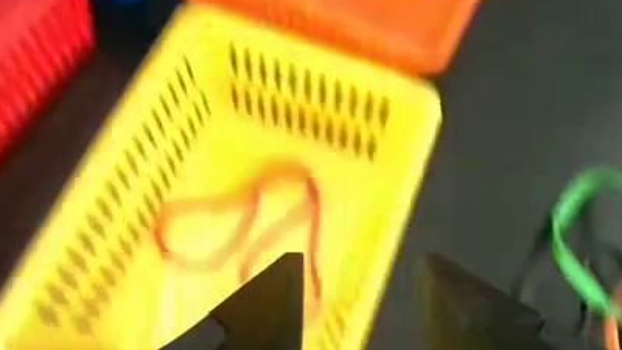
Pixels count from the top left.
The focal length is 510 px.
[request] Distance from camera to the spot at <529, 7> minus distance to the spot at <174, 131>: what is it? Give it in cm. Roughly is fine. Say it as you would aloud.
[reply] seven centimetres
